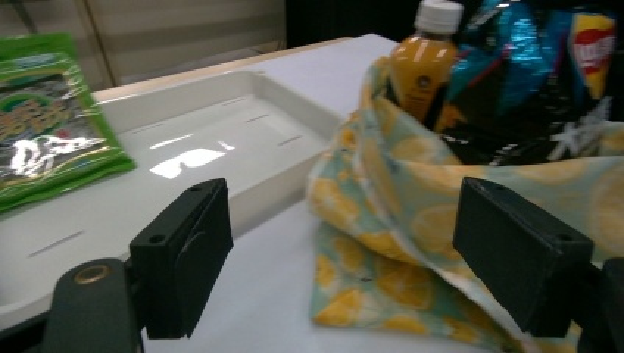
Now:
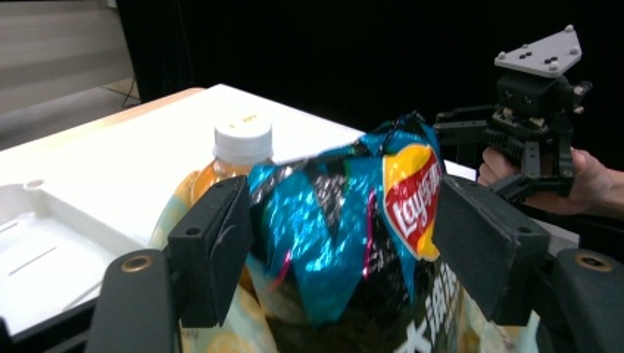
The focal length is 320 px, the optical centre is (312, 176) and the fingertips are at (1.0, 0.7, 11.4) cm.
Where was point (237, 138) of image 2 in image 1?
[440, 10]
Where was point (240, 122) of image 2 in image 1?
[440, 2]
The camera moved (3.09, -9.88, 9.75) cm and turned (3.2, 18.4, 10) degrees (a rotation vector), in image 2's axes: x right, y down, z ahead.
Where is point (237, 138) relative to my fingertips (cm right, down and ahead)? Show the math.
Same point in image 1: (440, 10)
Lens distortion: small
Without the rotation = (440, 10) rotated by (-3.2, -18.4, -10) degrees = (304, 31)
Disparity in y = 31 - 138 = -107 px
Pixels from centre = 31 - 176 = -145 px
Depth = (focal length * move down - pixels from centre * move ahead) / disparity = (320 * (-9.88) - (-145) * 9.75) / (-107) = (-3161.6 - (-1413.75)) / (-107) = -1747.85 / (-107) = 16.3 cm
Right of the camera = (x - centre x) * depth / focal length = (237 - 312) * 16.3 / 320 = -3.8 cm
Down from the camera = (y - centre y) * depth / focal length = (138 - 176) * 16.3 / 320 = -1.9 cm
Offset = (right, down, depth) - fingertips = (-3.8, -1.9, 16.3) - (1.0, 0.7, 11.4) = (-4.8, -2.6, 4.9) cm
If I closed now, would that point be between the fingertips? no
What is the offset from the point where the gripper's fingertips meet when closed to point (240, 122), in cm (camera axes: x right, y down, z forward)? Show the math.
Same point in image 1: (440, 2)
Lens distortion: small
Without the rotation = (440, 2) rotated by (-3.2, -18.4, -10) degrees = (302, 24)
Disparity in y = 24 - 122 = -98 px
Pixels from centre = 24 - 176 = -152 px
Depth = (focal length * move down - pixels from centre * move ahead) / disparity = (320 * (-9.88) - (-152) * 9.75) / (-98) = (-3161.6 - (-1482)) / (-98) = -1679.6 / (-98) = 17.1 cm
Right of the camera = (x - centre x) * depth / focal length = (240 - 312) * 17.1 / 320 = -3.8 cm
Down from the camera = (y - centre y) * depth / focal length = (122 - 176) * 17.1 / 320 = -2.9 cm
Offset = (right, down, depth) - fingertips = (-3.8, -2.9, 17.1) - (1.0, 0.7, 11.4) = (-4.8, -3.6, 5.7) cm
If I closed now, would that point be between the fingertips? no
